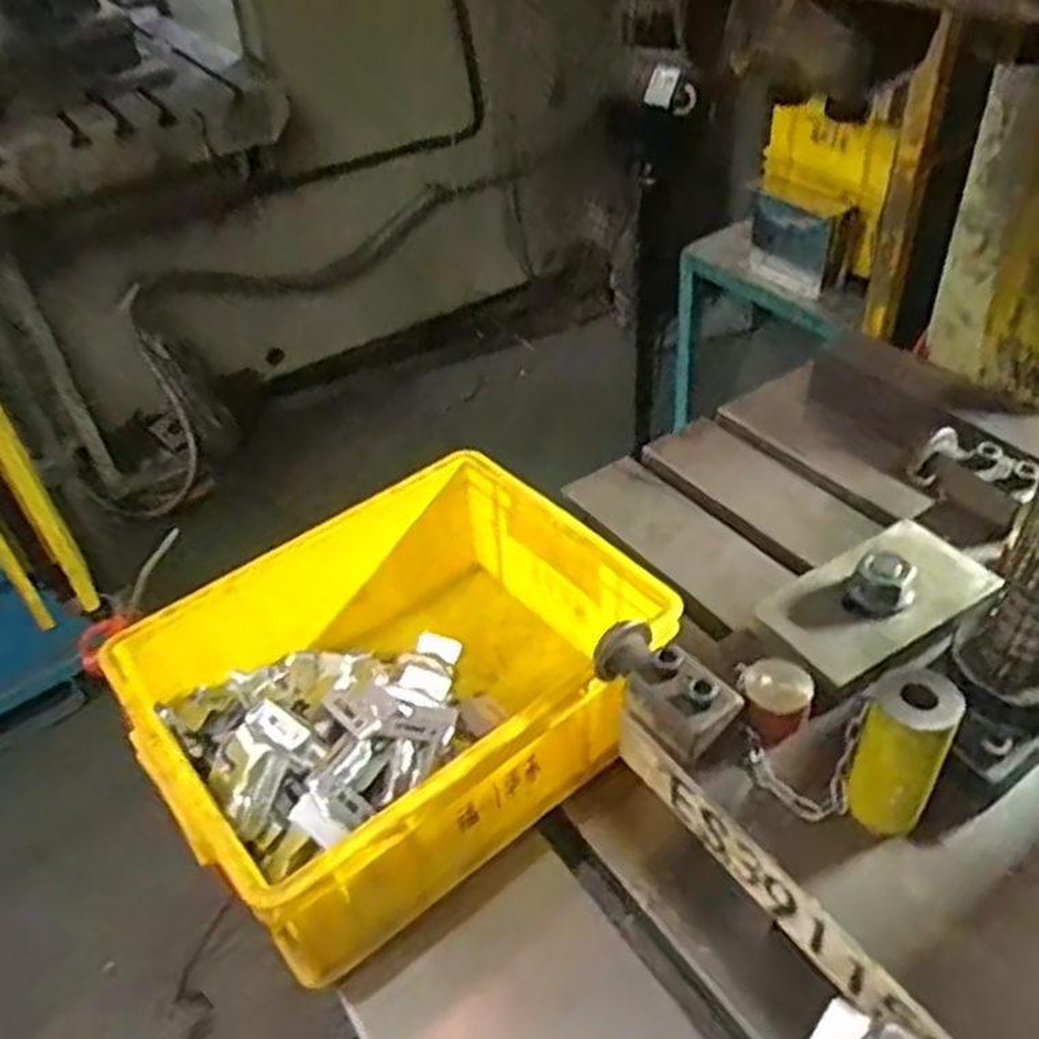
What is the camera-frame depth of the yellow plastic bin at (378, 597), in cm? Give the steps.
Edges: (201, 864), (609, 541)
True size across the line of sight ≈ 38.8 cm
Size in pixels = √((609 − 201)² + (864 − 541)²) = 520 px
Focal length ≈ 910 px
Distance = focal length × true size / size in pixels = 910 × 38.8 / 520 = 67.9 cm
